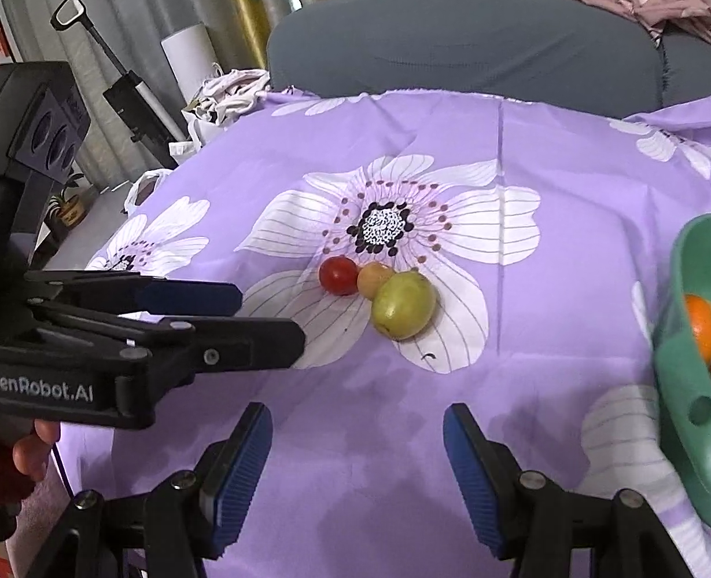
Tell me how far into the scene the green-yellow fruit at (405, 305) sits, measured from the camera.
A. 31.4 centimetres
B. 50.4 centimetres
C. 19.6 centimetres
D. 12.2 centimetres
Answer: C.
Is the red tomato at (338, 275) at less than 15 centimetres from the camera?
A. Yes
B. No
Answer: B.
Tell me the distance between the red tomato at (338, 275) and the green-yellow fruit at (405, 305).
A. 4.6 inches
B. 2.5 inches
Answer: B.
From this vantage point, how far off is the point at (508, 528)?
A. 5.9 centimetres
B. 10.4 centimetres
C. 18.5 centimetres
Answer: A.
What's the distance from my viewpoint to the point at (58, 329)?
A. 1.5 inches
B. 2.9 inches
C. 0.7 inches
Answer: B.
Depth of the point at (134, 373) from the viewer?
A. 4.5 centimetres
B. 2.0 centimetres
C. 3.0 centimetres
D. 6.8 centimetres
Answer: D.
